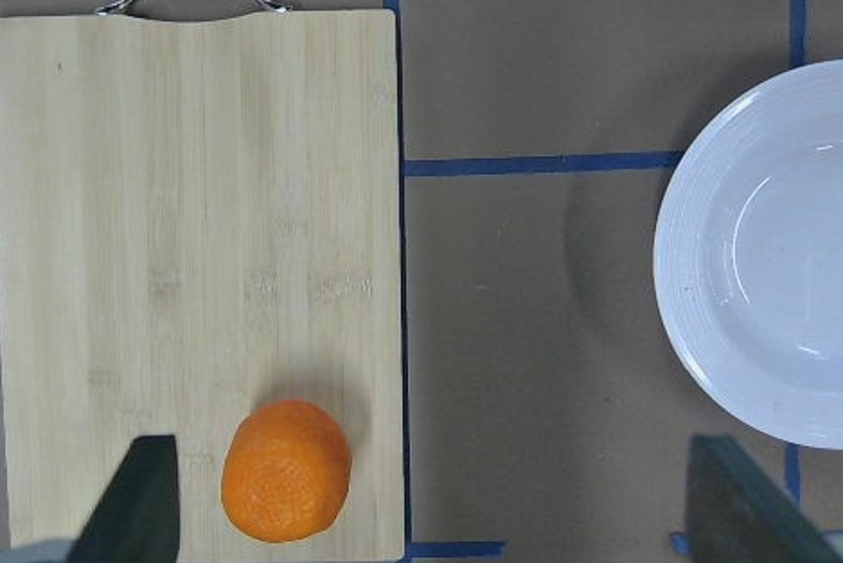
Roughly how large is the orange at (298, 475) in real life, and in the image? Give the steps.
True size ≈ 6.8 cm
Edge pixels: (229, 452), (345, 491)
Size in pixels = sqrt((345 - 229)^2 + (491 - 452)^2) = 122 px
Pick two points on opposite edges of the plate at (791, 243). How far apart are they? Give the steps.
True size ≈ 21.7 cm
Edge pixels: (791, 72), (791, 441)
Size in pixels = 441 - 72 = 369 px
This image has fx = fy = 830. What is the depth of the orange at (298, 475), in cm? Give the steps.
Distance = focal length * true size / size in pixels = 830 * 6.8 / 122 = 46.3 cm
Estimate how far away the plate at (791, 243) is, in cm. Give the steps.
Distance = focal length * true size / size in pixels = 830 * 21.7 / 369 = 48.8 cm
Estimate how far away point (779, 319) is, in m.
0.505
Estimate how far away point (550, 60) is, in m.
0.502
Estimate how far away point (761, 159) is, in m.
0.486
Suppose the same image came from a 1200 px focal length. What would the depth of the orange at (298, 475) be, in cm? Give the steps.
Distance = focal length * true size / size in pixels = 1200 * 6.8 / 122 = 66.9 cm
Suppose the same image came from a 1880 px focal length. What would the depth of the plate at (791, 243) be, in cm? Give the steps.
Distance = focal length * true size / size in pixels = 1880 * 21.7 / 369 = 110.6 cm
